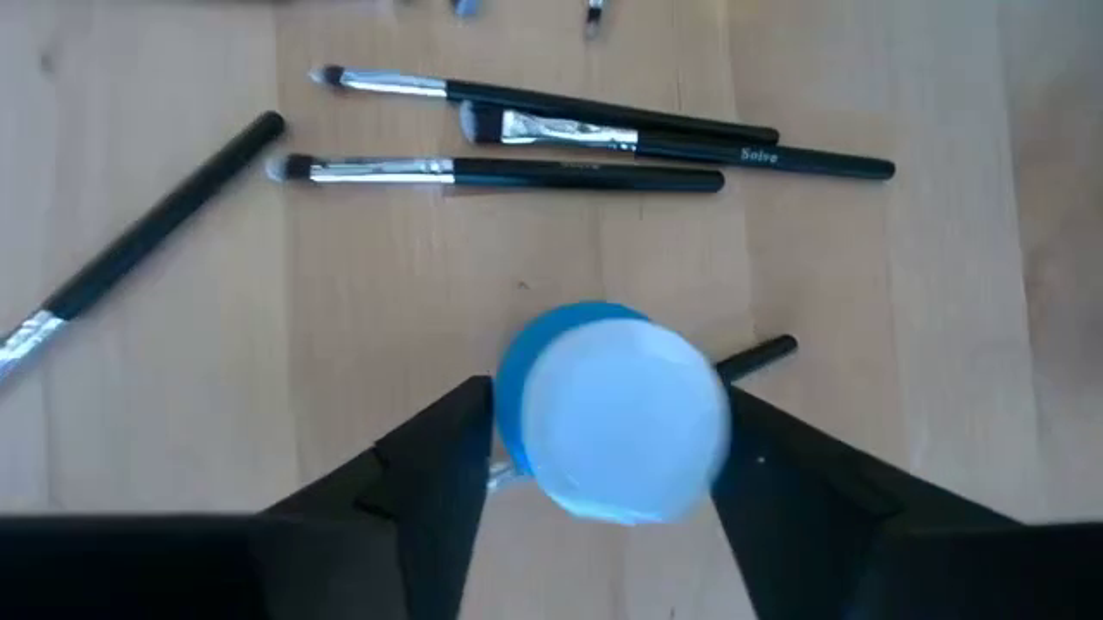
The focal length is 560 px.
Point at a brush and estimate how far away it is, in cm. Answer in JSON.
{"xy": [495, 126], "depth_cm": 16.8}
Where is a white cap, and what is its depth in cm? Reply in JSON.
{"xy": [626, 412], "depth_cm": 7.8}
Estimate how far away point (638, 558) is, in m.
0.170
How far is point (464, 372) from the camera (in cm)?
16.8
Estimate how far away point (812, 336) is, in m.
0.177
